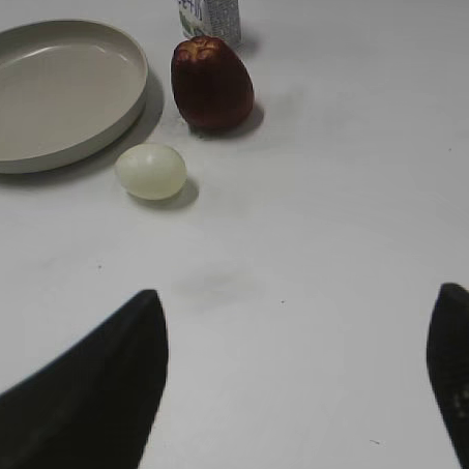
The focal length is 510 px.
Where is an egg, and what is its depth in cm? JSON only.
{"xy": [150, 171], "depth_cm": 37.6}
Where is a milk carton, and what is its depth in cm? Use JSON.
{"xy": [210, 15], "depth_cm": 48.6}
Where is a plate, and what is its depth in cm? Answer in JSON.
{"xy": [45, 90], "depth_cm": 48.3}
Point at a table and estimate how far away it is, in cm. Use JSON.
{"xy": [407, 179], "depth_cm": 41.5}
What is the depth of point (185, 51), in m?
0.398
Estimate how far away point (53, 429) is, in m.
0.069
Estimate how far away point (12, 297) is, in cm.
37.1
